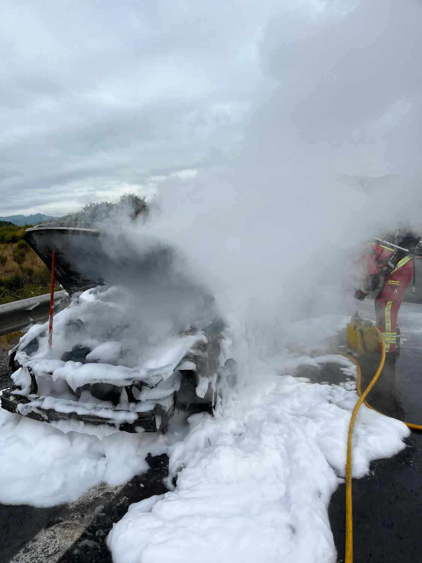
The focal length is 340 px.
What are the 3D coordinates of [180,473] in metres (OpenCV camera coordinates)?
(-0.22, 1.37, 2.40)

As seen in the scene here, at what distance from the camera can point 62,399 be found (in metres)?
2.58

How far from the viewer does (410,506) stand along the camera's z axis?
2.18 meters

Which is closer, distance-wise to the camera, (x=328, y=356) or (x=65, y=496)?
(x=65, y=496)

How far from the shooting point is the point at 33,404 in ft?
8.61

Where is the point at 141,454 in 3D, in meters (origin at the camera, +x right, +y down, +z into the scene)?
(-0.54, 1.35, 2.63)

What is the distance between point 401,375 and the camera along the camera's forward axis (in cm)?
397

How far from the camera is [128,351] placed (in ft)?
10.4

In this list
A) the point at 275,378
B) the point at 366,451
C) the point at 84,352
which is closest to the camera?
the point at 366,451

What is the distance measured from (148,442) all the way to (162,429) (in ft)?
0.58

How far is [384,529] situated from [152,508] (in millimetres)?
1409

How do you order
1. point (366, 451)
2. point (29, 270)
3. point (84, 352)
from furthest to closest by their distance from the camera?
point (29, 270), point (84, 352), point (366, 451)

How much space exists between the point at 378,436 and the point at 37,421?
288 centimetres

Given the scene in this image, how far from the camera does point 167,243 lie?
3.38 m

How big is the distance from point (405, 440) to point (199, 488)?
1.79m

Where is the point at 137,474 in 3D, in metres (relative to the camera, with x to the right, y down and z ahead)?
(-0.54, 1.41, 2.46)

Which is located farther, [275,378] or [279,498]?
[275,378]

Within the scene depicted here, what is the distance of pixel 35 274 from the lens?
934 cm

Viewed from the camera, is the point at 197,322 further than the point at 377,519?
Yes

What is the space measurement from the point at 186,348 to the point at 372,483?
5.33 ft

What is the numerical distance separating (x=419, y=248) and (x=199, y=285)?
6.55 metres

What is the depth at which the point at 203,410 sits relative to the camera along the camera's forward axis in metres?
2.98

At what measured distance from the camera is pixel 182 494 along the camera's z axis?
2.19 m
